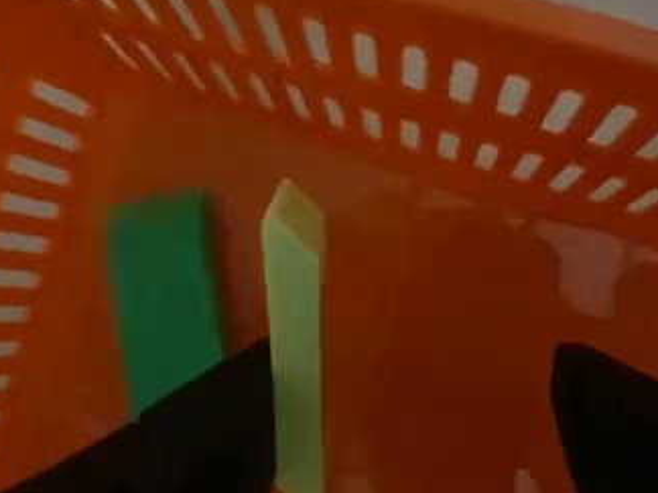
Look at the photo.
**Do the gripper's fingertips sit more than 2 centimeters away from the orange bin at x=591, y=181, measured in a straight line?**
yes

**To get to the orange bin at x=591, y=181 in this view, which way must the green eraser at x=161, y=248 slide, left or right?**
right

